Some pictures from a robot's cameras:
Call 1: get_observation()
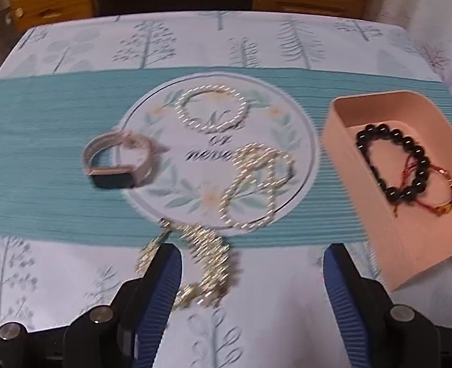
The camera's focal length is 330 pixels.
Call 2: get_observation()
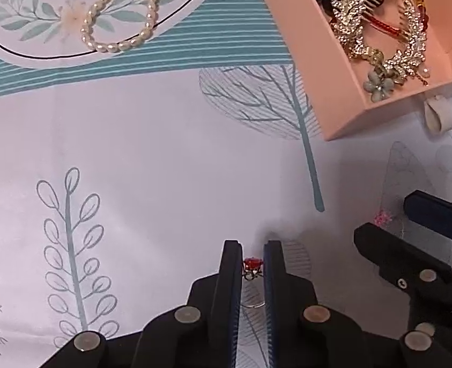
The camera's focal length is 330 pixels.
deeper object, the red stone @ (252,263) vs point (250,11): point (250,11)
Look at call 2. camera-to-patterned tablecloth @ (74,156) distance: 16 centimeters
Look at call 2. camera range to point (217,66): 18 centimeters
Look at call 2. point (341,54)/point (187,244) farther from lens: point (187,244)
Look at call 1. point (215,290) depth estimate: 23 centimeters
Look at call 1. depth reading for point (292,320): 23 centimeters
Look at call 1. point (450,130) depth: 28 centimeters
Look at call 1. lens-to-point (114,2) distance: 86 centimeters
